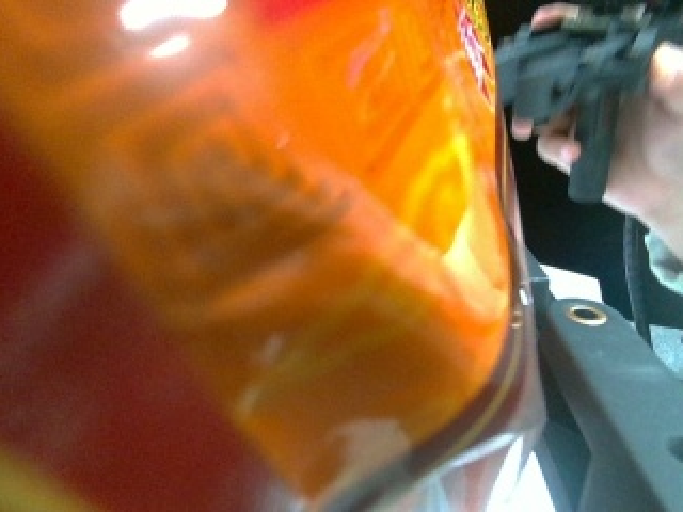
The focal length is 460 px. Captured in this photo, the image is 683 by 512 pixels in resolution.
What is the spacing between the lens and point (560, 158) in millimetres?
286

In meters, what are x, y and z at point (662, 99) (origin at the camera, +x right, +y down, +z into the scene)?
(0.168, -0.082, 0.228)

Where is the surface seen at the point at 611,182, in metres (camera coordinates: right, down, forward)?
(0.181, -0.049, 0.295)

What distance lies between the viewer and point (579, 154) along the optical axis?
0.28 m

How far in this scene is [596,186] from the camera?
28.7 cm

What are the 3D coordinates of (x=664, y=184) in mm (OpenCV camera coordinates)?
(204, -45, 275)

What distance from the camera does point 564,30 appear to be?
0.25m

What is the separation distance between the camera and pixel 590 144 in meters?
0.27

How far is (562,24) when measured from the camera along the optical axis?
0.836 ft

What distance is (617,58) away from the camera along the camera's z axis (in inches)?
8.27

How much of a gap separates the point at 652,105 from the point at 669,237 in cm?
9.9

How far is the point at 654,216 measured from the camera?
11.39 inches

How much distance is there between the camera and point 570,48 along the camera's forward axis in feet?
0.76
